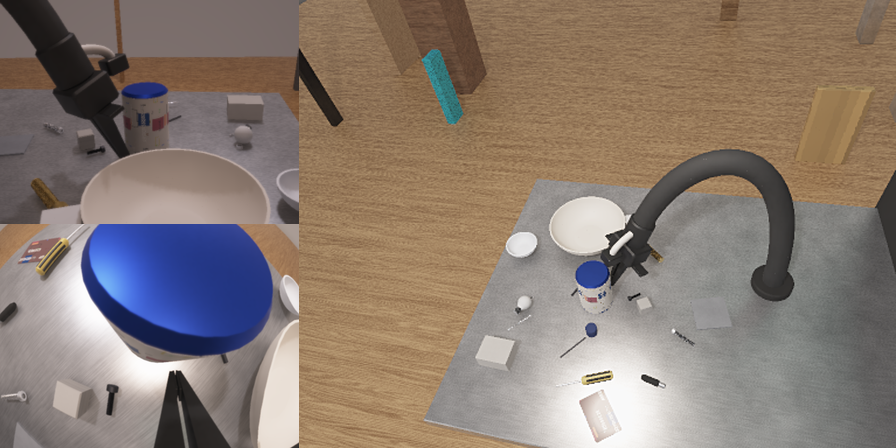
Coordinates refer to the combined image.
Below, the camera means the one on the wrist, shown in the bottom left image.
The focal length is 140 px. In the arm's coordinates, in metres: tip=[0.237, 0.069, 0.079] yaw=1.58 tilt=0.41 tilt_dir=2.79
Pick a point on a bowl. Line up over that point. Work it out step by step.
Bowl: at (287, 391)
Spot straight below the gripper: (174, 375)
Offset right in the image ≈ 0.188 m
Offset up in the image ≈ -0.051 m
Image right, in the arm's axes = (cos(yaw), sin(yaw)) = (cos(1.58), sin(1.58)) = (-0.009, 1.000)
Image up, in the arm's axes = (-sin(yaw), cos(yaw)) = (-1.000, -0.009)
Move = offset right × image right + offset up × image up = 0.188 × (-0.009, 1.000) + (-0.051) × (-1.000, -0.009) = (0.049, 0.188) m
Target = tip + move = (0.237, 0.069) + (0.049, 0.188) = (0.286, 0.257) m
Distance to move = √(0.049² + 0.188²) = 0.194 m
Lined up before the move (within 0.02 m)? 0.194 ≥ 0.02, so no
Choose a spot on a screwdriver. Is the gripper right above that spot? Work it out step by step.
Screwdriver: at (54, 253)
Spot straight below the gripper: (174, 375)
Offset right in the image ≈ -0.160 m
Offset up in the image ≈ 0.153 m
Image right, in the arm's axes = (cos(yaw), sin(yaw)) = (cos(1.58), sin(1.58)) = (-0.009, 1.000)
Image up, in the arm's axes = (-sin(yaw), cos(yaw)) = (-1.000, -0.009)
Move = offset right × image right + offset up × image up = -0.160 × (-0.009, 1.000) + 0.153 × (-1.000, -0.009) = (-0.152, -0.161) m
Target = tip + move = (0.237, 0.069) + (-0.152, -0.161) = (0.085, -0.092) m
Distance to move = √((-0.152)² + (-0.161)²) = 0.221 m
Lined up (within 0.02 m)? 0.221 ≥ 0.02, so no
